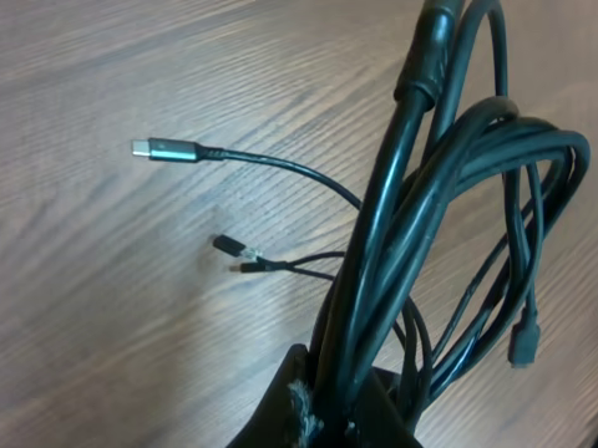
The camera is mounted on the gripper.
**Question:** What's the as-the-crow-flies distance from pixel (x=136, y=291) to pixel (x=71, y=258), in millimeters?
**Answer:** approximately 53 mm

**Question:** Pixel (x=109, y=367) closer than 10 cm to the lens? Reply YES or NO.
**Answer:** NO

